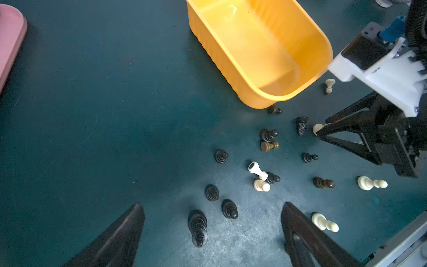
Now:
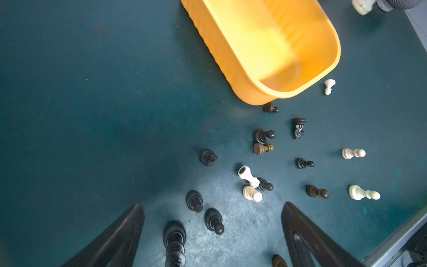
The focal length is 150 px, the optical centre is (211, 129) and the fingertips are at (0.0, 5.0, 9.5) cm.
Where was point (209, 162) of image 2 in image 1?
[222, 160]
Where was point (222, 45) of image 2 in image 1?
[226, 61]
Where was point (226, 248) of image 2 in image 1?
[242, 234]
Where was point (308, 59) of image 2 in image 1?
[306, 63]
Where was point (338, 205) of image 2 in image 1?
[347, 196]
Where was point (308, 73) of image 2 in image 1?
[307, 75]
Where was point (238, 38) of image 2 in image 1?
[241, 52]
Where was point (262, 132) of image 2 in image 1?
[267, 132]
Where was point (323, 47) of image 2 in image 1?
[317, 51]
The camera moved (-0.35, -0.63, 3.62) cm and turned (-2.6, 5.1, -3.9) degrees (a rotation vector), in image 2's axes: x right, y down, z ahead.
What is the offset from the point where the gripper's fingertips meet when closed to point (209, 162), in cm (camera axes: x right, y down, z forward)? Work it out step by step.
In image 1: (222, 160)
Lens distortion: small
Corrected for the turn = (222, 160) rotated by (2.6, -5.1, 3.9) degrees = (207, 153)
Disparity in y = 153 - 162 = -9 px, too small to triangulate
Estimated depth: about 18.8 cm
Right of the camera: about -0.3 cm
Down from the camera: about 3.9 cm
From the fingertips = (right, down, depth) - fingertips = (-0.3, 3.9, 18.8) - (0.0, 5.0, 9.5) = (-0.3, -1.1, 9.3) cm
Between the fingers? no
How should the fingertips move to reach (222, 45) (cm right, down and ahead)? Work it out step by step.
In image 1: (226, 61)
Lens distortion: small
Corrected for the turn = (226, 61) rotated by (2.6, -5.1, 3.9) degrees = (218, 54)
Disparity in y = 54 - 45 = 9 px, too small to triangulate
Estimated depth: about 18.1 cm
Right of the camera: about 1.3 cm
Down from the camera: about -9.5 cm
From the fingertips = (right, down, depth) - fingertips = (1.3, -9.5, 18.1) - (0.0, 5.0, 9.5) = (1.3, -14.5, 8.6) cm
Between the fingers? no
